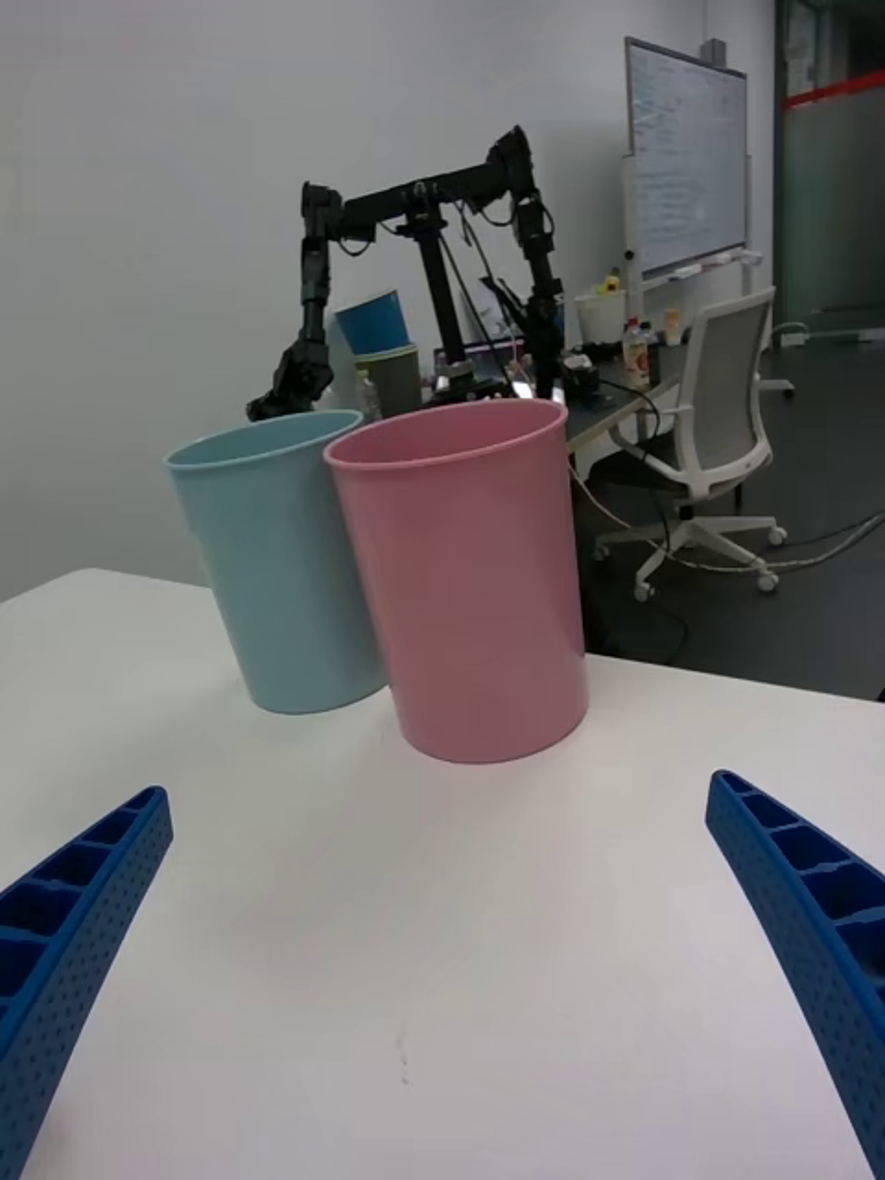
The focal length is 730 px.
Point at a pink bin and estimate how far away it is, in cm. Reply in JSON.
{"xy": [467, 574], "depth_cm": 44.5}
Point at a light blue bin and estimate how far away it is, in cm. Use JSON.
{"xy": [277, 563], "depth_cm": 55.2}
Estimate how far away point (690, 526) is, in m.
2.587
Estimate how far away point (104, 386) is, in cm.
161.6
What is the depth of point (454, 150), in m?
2.500
